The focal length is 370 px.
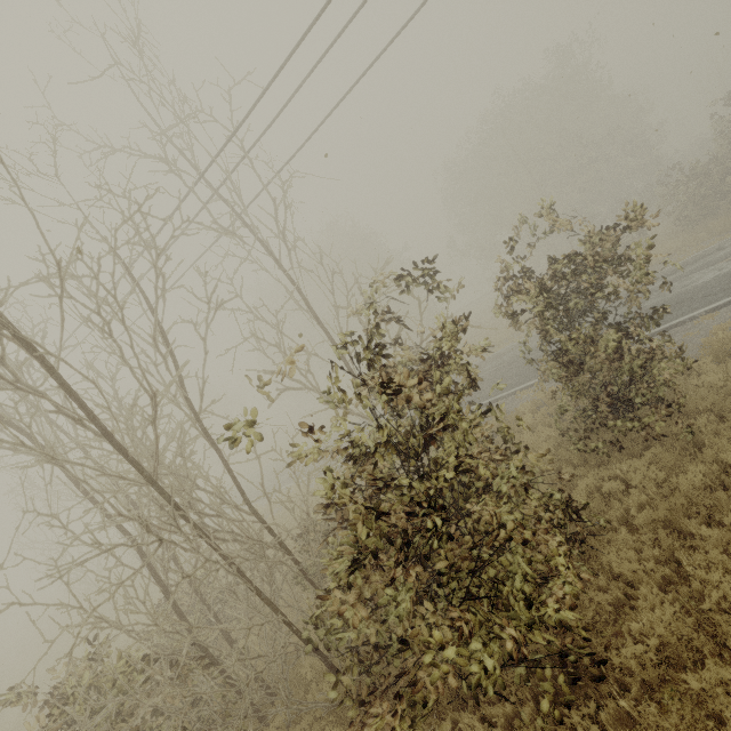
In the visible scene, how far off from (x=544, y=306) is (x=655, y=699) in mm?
5505

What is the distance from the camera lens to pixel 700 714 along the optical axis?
4.03 metres

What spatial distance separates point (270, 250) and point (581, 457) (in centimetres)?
907

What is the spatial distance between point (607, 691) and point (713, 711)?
963mm

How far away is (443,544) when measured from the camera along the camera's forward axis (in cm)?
307

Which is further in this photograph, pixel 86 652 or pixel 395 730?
pixel 86 652

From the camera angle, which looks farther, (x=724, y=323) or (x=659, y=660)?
(x=724, y=323)

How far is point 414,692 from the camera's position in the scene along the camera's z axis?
421cm

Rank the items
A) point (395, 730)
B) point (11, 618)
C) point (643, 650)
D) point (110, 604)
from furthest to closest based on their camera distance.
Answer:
point (11, 618)
point (110, 604)
point (643, 650)
point (395, 730)

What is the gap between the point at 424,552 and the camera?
12.5 feet

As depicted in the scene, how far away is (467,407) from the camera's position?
13.3 ft

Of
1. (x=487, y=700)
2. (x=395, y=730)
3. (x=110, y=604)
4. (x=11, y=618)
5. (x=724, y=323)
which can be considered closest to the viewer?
(x=395, y=730)

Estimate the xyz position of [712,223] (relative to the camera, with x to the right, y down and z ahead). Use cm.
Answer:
(1686, -692, 1778)

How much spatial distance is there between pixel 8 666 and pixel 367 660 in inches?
1218

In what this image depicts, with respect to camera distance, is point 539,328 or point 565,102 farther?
point 565,102

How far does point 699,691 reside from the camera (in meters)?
3.78

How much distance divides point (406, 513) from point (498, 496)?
3129mm

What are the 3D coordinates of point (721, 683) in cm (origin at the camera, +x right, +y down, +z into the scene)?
(386, 345, 396)

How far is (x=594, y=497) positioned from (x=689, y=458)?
1.76 metres
